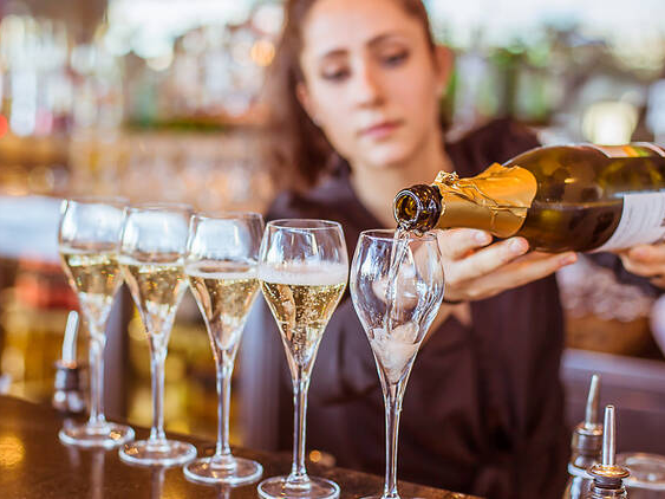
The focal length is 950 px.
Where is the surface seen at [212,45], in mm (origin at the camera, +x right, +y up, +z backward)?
(-417, 706, -3285)

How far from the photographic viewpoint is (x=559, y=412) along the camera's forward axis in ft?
5.57

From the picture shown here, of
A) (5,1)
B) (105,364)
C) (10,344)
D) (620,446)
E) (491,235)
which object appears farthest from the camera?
(5,1)

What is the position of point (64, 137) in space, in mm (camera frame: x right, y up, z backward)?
(-1102, 459, -3874)

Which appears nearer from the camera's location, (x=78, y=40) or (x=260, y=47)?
(x=260, y=47)

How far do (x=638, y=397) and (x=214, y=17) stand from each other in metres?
2.78

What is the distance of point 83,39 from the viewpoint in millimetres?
4289

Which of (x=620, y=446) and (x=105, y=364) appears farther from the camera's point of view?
(x=105, y=364)

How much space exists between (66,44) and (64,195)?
86 cm

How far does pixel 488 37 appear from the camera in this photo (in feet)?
12.4

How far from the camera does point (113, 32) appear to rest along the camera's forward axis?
3.91 meters

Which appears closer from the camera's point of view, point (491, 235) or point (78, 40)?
point (491, 235)

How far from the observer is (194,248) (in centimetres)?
95

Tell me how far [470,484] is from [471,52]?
2.09 m

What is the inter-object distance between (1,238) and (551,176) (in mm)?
2381

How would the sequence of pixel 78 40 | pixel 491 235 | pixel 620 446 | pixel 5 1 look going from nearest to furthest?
pixel 491 235 < pixel 620 446 < pixel 78 40 < pixel 5 1

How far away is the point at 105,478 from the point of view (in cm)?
93

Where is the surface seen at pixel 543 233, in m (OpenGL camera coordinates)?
(0.25, 0.02, -1.13)

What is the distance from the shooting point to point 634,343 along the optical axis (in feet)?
7.80

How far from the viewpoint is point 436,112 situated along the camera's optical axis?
5.68 ft

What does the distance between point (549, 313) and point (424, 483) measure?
0.38 meters

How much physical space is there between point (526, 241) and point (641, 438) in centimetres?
132

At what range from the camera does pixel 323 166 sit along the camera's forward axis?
195 cm
